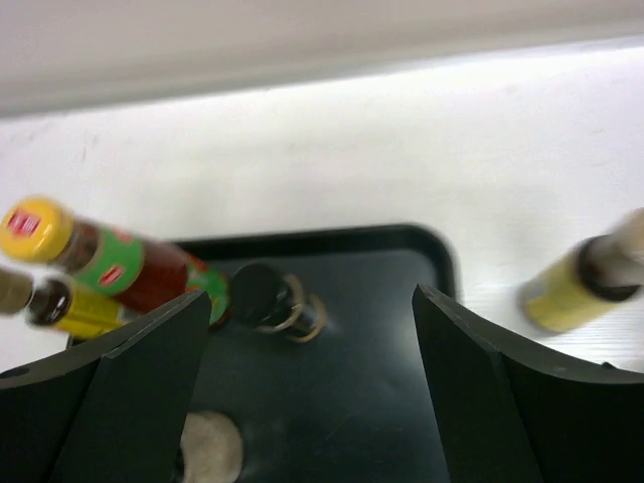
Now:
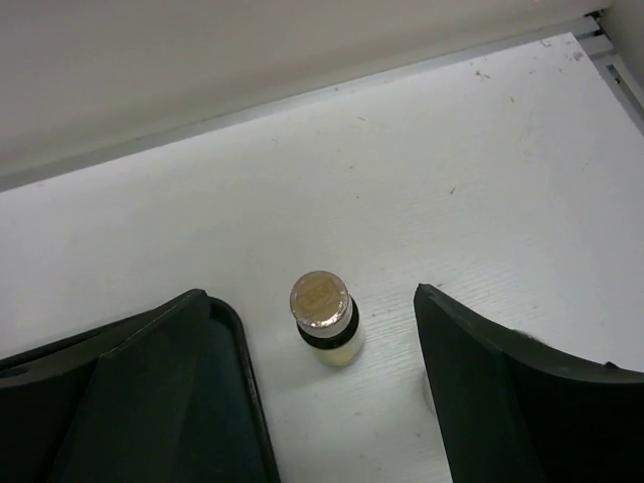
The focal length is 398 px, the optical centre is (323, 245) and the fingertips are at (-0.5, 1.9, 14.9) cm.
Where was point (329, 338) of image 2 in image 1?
[617, 288]
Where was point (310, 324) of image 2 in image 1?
[637, 259]
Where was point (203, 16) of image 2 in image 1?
out of view
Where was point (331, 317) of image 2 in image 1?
out of view
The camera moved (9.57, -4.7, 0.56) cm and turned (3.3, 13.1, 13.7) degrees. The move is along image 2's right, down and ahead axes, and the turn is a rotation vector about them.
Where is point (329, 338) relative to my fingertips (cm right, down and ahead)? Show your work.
Same point in image 1: (617, 288)
Lens distortion: small
Corrected for the turn = (617, 288) rotated by (-3.3, -13.1, -13.7) degrees = (500, 252)
Parallax in x = 500 - 329 = 171 px
Pixels from centre = 500 - 323 = 177 px
Depth = (focal length × move right - pixels from centre × move ahead) / parallax = (398 × 9.57 - 177 × 0.56) / 171 = (3808.86 - 99.12) / 171 = 3709.74 / 171 = 21.7 cm
Right of the camera = (x - centre x) × depth / focal length = (329 - 323) × 21.7 / 398 = 0.3 cm
Down from the camera = (y - centre y) × depth / focal length = (338 - 245) × 21.7 / 398 = 5.1 cm
Offset = (right, down, depth) - fingertips = (0.3, 5.1, 21.7) - (-0.5, 1.9, 14.9) = (0.8, 3.2, 6.8) cm
Between the fingers? no
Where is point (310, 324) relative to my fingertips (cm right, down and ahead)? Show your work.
Same point in image 1: (637, 259)
Lens distortion: small
Corrected for the turn = (637, 259) rotated by (-3.3, -13.1, -13.7) degrees = (508, 224)
Parallax in x = 508 - 310 = 198 px
Pixels from centre = 508 - 323 = 185 px
Depth = (focal length × move right - pixels from centre × move ahead) / parallax = (398 × 9.57 - 185 × 0.56) / 198 = (3808.86 - 103.6) / 198 = 3705.26 / 198 = 18.7 cm
Right of the camera = (x - centre x) × depth / focal length = (310 - 323) × 18.7 / 398 = -0.6 cm
Down from the camera = (y - centre y) × depth / focal length = (324 - 245) × 18.7 / 398 = 3.7 cm
Offset = (right, down, depth) - fingertips = (-0.6, 3.7, 18.7) - (-0.5, 1.9, 14.9) = (-0.1, 1.8, 3.8) cm
Between the fingers? no
